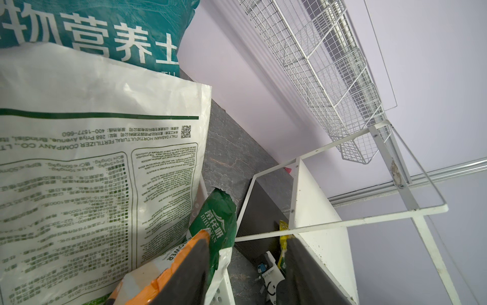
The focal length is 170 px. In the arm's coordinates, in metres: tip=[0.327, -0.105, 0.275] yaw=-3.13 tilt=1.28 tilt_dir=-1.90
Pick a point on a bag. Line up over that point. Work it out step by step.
Bag: pixel (132, 32)
Going straight down, the gripper lands at: (149, 265)
Gap right in the image ~ -0.102 m
Gap up in the image ~ 0.164 m
Image right, in the arm's axes = (cos(yaw), sin(yaw)) = (cos(-3.13), sin(-3.13)) = (-1.000, -0.012)
Image up, in the arm's axes = (-sin(yaw), cos(yaw)) = (0.012, -1.000)
Move = gap right * image right + gap up * image up = -0.102 * (-1.000, -0.012) + 0.164 * (0.012, -1.000) = (0.104, -0.163) m
New position = tip + move = (0.327, -0.105) + (0.104, -0.163) = (0.431, -0.268) m
Distance to move = sqrt(0.104**2 + (-0.163)**2) = 0.193 m
Already lined up (within 0.02 m)? 0.193 >= 0.02, so no
